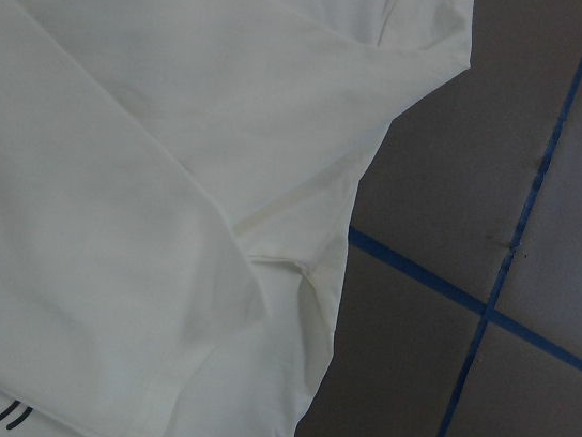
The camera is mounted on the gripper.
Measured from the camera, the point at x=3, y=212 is 7.7 inches away.
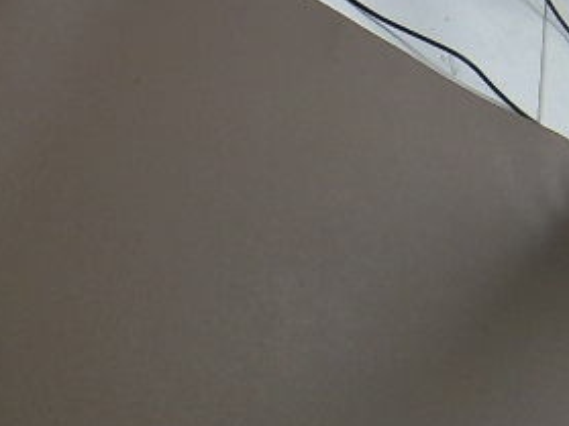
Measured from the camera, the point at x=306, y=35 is 18.6 inches away.
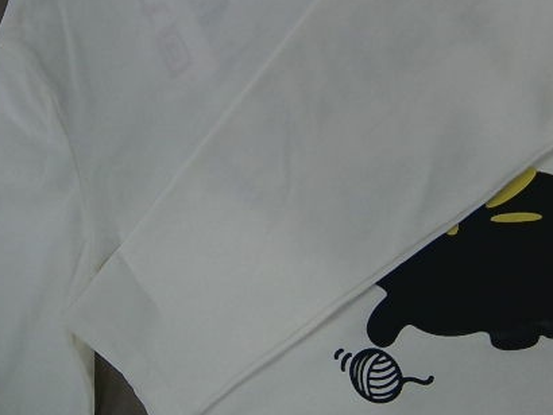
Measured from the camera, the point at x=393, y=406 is 14.5 inches away.
